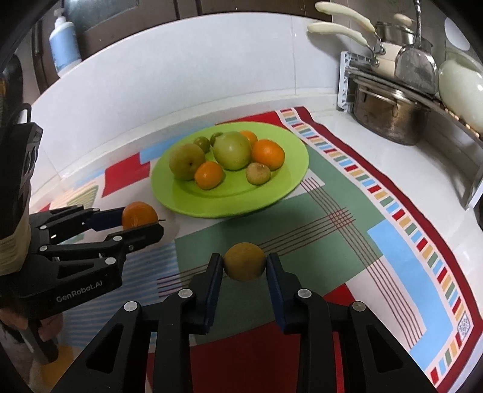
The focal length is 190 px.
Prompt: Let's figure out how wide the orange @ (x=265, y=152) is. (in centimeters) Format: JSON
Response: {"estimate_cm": 4.2}

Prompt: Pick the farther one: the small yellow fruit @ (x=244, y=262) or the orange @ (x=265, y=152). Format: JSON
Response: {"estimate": "orange"}

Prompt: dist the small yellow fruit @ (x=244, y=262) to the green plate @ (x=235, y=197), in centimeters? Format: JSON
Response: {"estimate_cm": 10.3}

